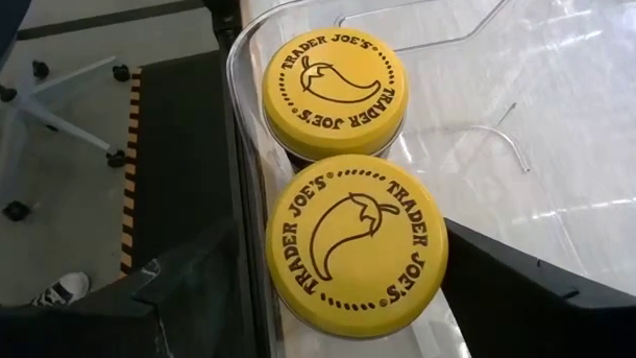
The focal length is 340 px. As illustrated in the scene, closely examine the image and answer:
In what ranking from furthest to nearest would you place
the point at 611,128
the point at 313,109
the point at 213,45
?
the point at 213,45 → the point at 611,128 → the point at 313,109

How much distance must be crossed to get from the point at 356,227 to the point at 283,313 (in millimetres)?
123

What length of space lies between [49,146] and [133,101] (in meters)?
0.352

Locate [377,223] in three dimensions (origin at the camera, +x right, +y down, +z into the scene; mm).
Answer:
(15, 11, 83)

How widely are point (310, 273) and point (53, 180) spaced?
4.791 ft

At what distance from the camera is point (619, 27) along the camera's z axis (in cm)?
25.5

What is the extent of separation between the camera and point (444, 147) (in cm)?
22.9

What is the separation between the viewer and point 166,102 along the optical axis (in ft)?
4.164

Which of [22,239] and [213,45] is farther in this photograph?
[213,45]

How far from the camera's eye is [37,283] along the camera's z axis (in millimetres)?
1043

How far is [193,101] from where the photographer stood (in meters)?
1.259

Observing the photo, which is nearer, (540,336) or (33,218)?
(540,336)

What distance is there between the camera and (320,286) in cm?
8.0

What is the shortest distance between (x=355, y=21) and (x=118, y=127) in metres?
1.259

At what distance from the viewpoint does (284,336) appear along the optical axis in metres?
0.183

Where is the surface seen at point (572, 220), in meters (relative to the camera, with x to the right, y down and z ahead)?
(0.154, 0.025, 0.207)

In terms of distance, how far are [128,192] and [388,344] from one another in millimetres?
1177

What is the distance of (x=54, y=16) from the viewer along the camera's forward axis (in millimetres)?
1524

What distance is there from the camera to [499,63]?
0.826 ft

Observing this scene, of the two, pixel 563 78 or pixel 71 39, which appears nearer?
pixel 563 78

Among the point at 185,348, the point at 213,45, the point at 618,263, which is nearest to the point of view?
the point at 185,348

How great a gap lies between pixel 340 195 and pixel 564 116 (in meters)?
0.223

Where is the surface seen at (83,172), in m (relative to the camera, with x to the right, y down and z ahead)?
(-0.844, -0.022, 1.189)
